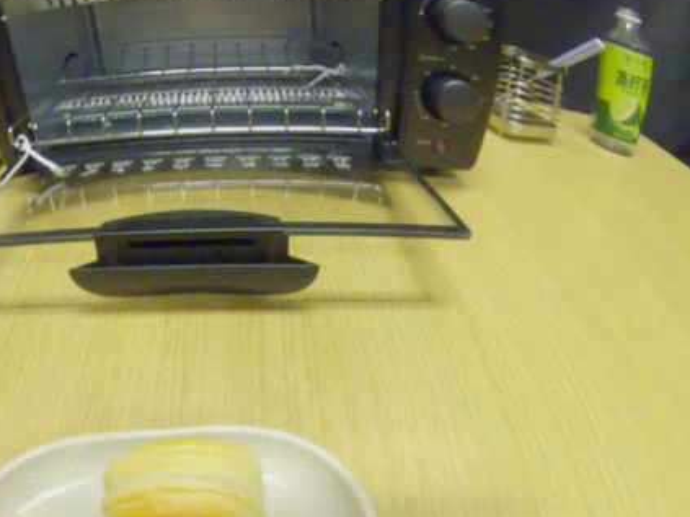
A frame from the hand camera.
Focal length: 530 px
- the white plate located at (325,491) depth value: 15.9 centimeters
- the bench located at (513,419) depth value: 20.4 centimeters
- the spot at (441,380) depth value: 21.8 centimeters
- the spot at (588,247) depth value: 35.5 centimeters
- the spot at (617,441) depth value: 20.0 centimeters
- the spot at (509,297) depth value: 28.1 centimeters
